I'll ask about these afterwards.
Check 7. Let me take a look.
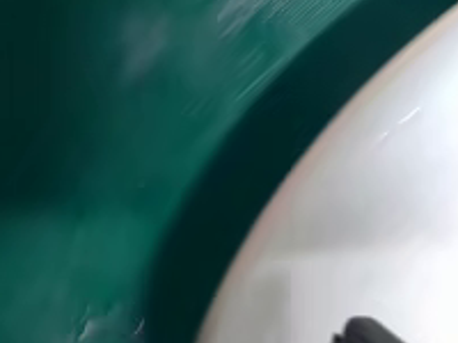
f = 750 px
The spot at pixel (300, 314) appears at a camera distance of 12 cm.
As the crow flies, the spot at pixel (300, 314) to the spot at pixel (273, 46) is 4 cm.
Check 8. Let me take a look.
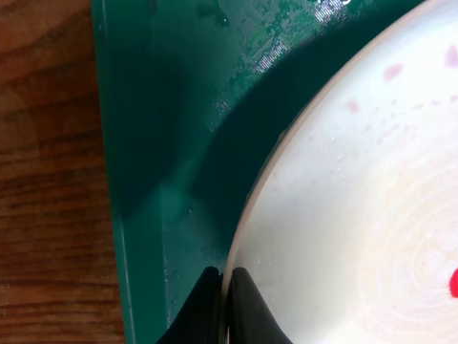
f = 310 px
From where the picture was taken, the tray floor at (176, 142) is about 11 cm away.
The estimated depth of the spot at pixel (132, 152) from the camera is 11 cm.
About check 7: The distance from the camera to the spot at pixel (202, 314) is 12 cm.
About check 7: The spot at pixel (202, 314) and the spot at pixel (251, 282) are 1 cm apart.
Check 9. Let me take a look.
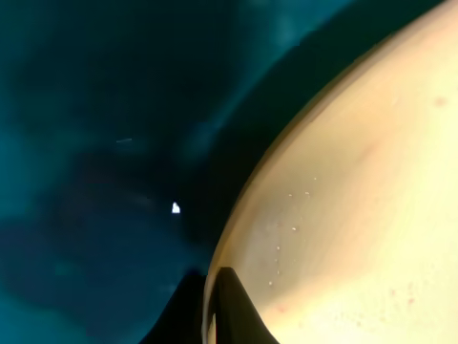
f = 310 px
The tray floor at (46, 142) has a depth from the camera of 8 cm.
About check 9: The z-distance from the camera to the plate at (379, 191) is 10 cm.
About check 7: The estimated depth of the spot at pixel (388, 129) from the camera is 11 cm.
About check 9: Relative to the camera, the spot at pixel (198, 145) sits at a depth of 9 cm.
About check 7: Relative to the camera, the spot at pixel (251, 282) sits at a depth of 12 cm.
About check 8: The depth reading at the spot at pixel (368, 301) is 12 cm.
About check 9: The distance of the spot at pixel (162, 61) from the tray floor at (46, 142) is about 4 cm.
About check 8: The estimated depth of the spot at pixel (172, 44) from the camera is 10 cm.
